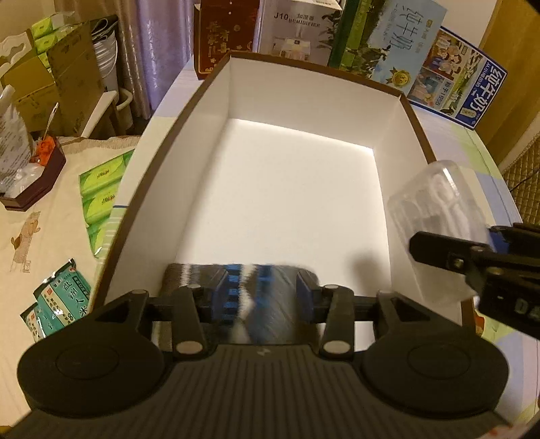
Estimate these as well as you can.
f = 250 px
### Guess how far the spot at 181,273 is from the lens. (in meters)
0.216m

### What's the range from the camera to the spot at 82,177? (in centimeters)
49.6cm

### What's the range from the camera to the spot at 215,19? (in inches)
13.0in

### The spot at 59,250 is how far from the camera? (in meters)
0.480m

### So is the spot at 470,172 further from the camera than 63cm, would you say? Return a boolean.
false

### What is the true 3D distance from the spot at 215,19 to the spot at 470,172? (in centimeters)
58.0cm

